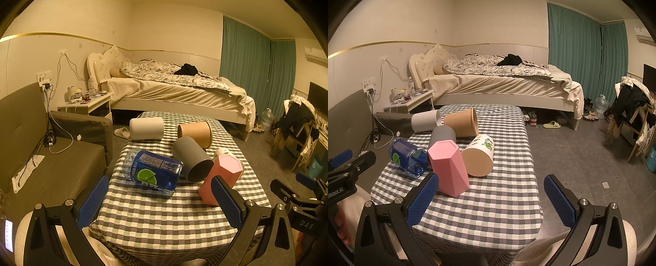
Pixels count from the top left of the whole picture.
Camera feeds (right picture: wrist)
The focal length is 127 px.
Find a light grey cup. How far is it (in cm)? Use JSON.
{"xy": [424, 123], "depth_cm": 37.4}
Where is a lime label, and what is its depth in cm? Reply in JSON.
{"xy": [408, 155], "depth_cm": 21.4}
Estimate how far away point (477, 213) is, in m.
0.19
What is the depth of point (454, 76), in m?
1.29
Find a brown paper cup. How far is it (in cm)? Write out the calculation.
Position in the image: (461, 124)
Endpoints: (458, 111), (464, 137)
Apparent size = √((464 - 458)² + (137 - 111)²) = 27 px
True size ≈ 7.6 cm
Depth = focal length × true size / apparent size = 127 × 7.6 / 27 = 35.7 cm
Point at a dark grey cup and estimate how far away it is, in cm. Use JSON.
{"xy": [442, 136], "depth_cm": 27.0}
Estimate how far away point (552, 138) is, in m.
1.25
